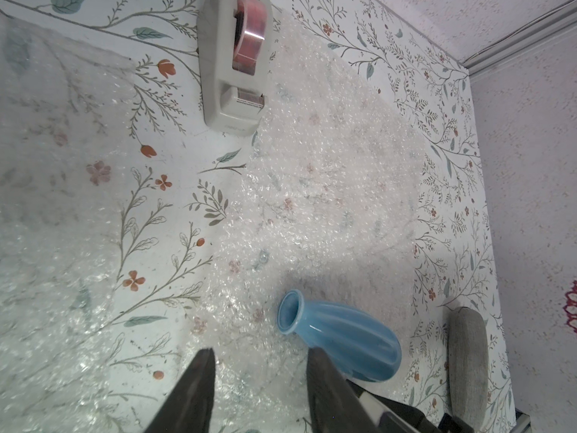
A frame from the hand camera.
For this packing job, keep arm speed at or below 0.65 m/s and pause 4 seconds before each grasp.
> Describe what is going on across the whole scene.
A glossy blue vase lies on its side on a sheet of clear bubble wrap, with a second sheet off to the left. A pale tape dispenser stands near the top and a grey rounded object lies at the right, all on a flower-patterned surface. Dark gripper fingers reach in from the bottom edge.
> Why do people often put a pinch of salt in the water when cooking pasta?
Salt in the water seasons the pasta as it cooks, so it tastes less bland.
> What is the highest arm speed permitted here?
The arm may move at up to 0.65 m/s.
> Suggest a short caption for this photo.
Packing a blue vase
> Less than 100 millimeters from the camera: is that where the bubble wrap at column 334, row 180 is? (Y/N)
N
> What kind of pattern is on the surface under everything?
It has a print of thin leafy stems and small orange-red flowers on a white background.
